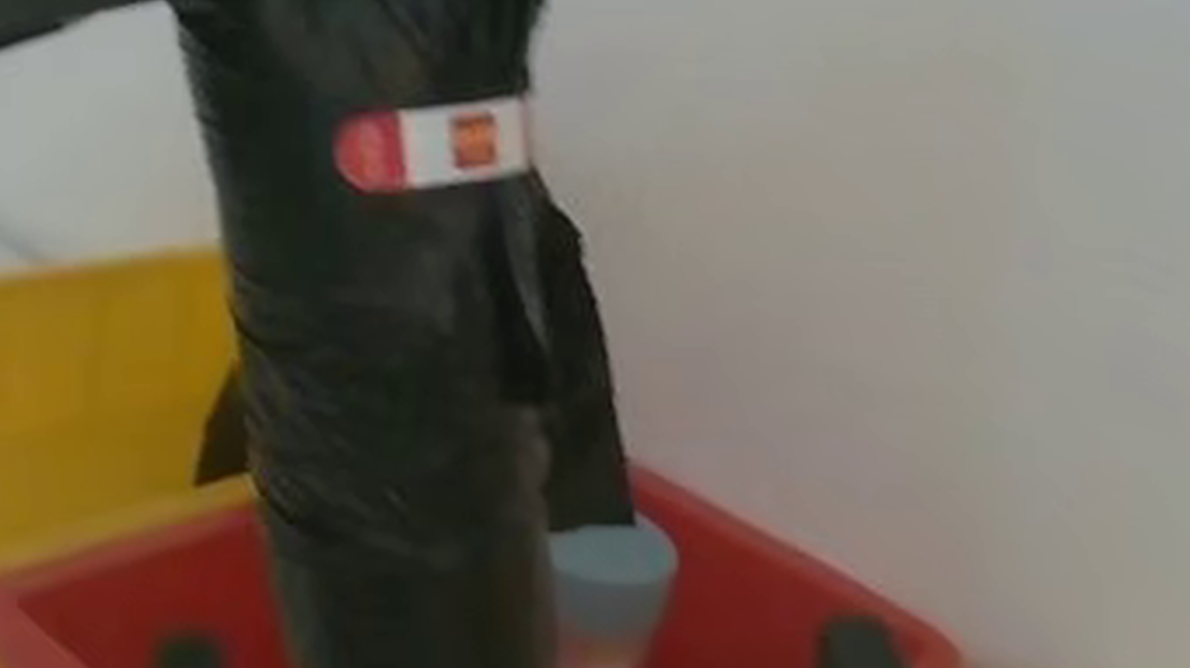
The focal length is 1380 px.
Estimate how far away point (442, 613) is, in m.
0.20
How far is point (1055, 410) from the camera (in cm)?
40.3
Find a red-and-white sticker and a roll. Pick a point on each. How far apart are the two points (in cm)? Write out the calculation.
Red-and-white sticker: pixel (435, 148), depth ≈ 18.1 cm
Roll: pixel (376, 267), depth ≈ 18.5 cm
Gap in the image plane ≈ 1.7 cm
Depth gap = 18.5 − 18.1 = 0.4 cm
Straight-line distance = √(gap in the image plane² + depth gap²) = √(1.7² + 0.4²) = 1.7 cm
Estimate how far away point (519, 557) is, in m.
0.21
